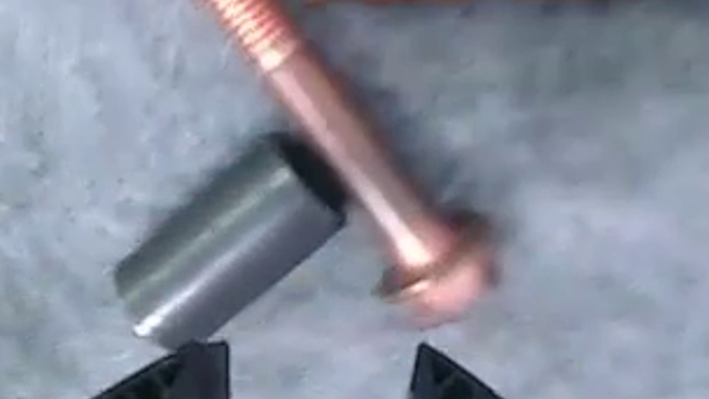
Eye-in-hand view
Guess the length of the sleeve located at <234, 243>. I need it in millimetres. 37 millimetres.
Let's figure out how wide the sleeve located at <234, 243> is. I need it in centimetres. 1.8 centimetres.
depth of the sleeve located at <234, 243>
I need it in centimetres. 15.3 centimetres.
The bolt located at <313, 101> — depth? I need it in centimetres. 15.1 centimetres.
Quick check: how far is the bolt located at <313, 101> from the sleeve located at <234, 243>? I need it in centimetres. 2.4 centimetres.
